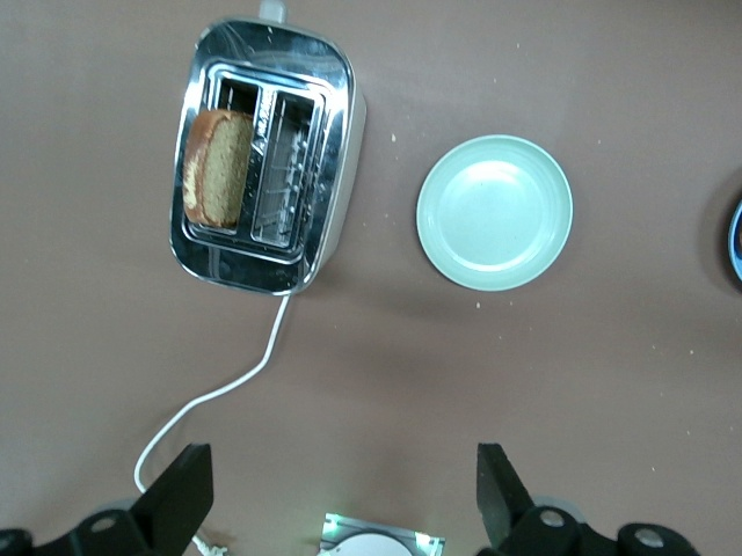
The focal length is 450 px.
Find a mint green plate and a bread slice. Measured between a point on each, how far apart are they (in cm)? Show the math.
Mint green plate: at (495, 197), depth ≈ 58.7 cm
Bread slice: at (220, 136), depth ≈ 38.9 cm
Difference across the image ≈ 29.2 cm
Depth difference = 58.7 - 38.9 = 19.8 cm
Straight-line distance = √(difference across the image² + depth difference²) = √(29.2² + 19.8²) = 35.3 cm
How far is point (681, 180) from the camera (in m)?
0.580
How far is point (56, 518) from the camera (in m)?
0.741
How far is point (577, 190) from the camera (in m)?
0.588
